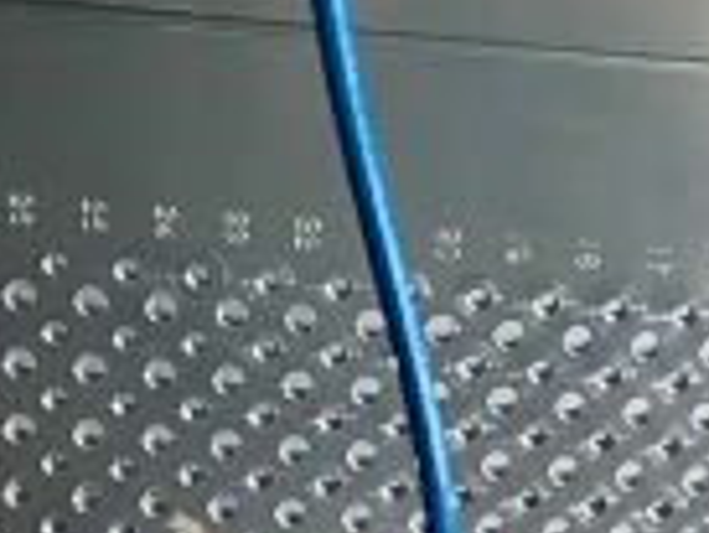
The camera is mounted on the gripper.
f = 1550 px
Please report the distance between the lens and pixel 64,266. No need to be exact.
45 cm
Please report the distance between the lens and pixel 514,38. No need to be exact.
43 cm
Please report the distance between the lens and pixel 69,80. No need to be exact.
44 cm
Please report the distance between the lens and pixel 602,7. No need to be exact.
42 cm
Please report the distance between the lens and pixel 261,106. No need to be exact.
43 cm
